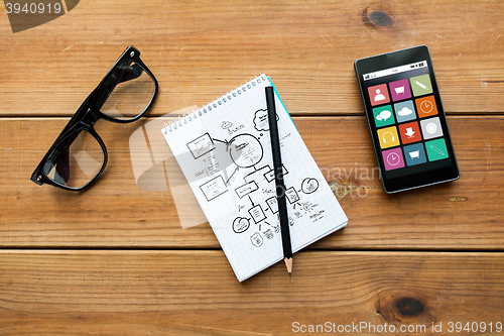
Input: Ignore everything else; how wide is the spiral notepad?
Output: 0.107 m
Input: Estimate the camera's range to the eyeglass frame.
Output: 0.326 m
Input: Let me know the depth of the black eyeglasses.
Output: 0.329 m
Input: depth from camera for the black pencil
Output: 0.315 m
